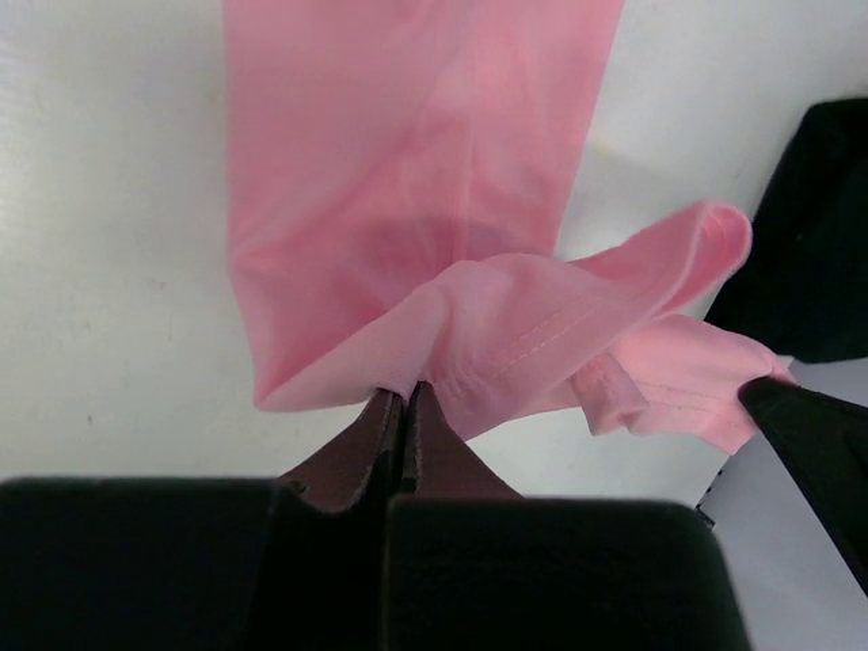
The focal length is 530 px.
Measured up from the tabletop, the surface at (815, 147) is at 1.6cm.
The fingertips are 14.1cm off the tabletop.
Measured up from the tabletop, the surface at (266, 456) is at 0.0cm.
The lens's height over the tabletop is 24.8cm.
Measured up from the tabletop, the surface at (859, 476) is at 20.3cm.
